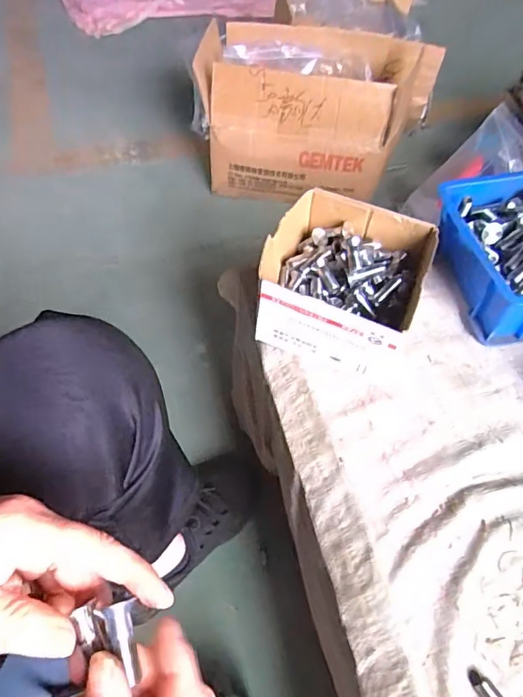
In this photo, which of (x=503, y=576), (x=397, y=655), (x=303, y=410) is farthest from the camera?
(x=303, y=410)

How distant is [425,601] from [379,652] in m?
0.048

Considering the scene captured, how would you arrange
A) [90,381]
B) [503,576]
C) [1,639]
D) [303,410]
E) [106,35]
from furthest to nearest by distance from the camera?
[106,35], [303,410], [503,576], [90,381], [1,639]

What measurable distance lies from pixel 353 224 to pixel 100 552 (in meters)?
0.393

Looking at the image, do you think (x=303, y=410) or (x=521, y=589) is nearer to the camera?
(x=521, y=589)

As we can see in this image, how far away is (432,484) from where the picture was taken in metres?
0.415

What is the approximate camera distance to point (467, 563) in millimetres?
379

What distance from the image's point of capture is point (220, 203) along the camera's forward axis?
1070 mm

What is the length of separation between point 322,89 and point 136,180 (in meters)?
0.464

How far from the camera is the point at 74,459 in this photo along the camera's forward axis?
0.309 meters

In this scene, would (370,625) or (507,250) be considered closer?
(370,625)

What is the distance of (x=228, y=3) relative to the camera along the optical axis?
72.32 inches

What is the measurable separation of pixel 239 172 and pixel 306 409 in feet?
2.417

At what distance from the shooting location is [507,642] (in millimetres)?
349

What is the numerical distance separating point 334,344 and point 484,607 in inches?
9.08

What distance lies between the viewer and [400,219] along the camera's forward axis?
0.491m

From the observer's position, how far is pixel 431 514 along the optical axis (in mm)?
402

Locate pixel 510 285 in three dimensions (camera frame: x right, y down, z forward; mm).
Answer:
(235, -59, 470)

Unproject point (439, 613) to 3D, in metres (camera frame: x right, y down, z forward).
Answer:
(0.127, 0.189, 0.356)

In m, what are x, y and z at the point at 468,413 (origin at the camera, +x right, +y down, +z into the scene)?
(0.191, 0.060, 0.460)

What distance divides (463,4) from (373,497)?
1892mm

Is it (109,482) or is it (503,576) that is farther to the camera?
(503,576)

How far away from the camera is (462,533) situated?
391mm
